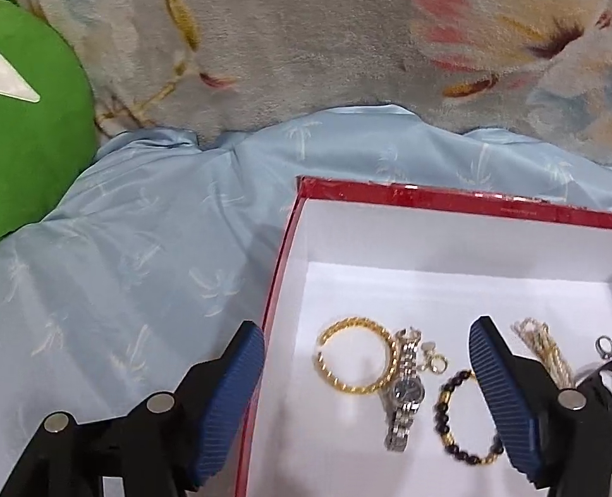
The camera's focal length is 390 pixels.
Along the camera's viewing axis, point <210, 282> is 31.6 cm out.
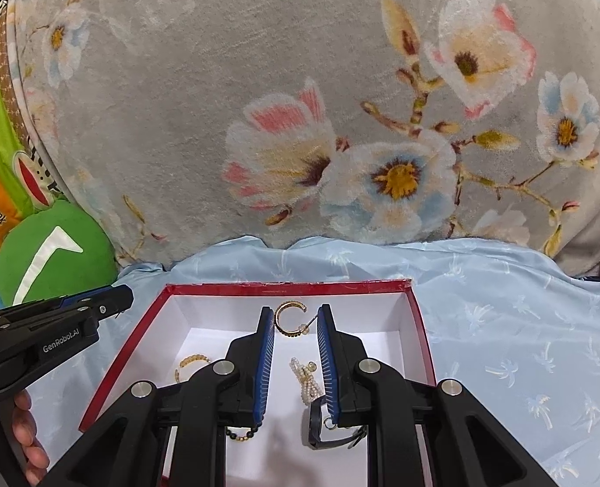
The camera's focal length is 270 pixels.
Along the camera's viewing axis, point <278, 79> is 28.8 cm out.
